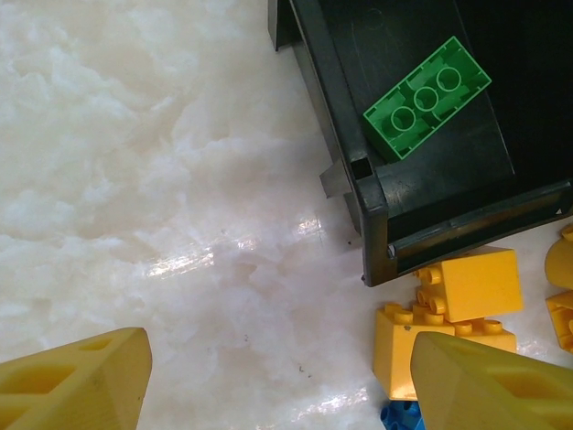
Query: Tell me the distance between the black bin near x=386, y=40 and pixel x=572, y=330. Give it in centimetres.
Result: about 19.8 centimetres
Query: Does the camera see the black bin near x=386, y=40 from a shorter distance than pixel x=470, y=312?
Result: no
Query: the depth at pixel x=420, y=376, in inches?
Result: about 3.6 inches
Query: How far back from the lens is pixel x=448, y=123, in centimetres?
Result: about 21.3 centimetres
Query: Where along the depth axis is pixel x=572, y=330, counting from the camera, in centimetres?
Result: about 20.6 centimetres
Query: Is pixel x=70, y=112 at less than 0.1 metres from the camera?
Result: no
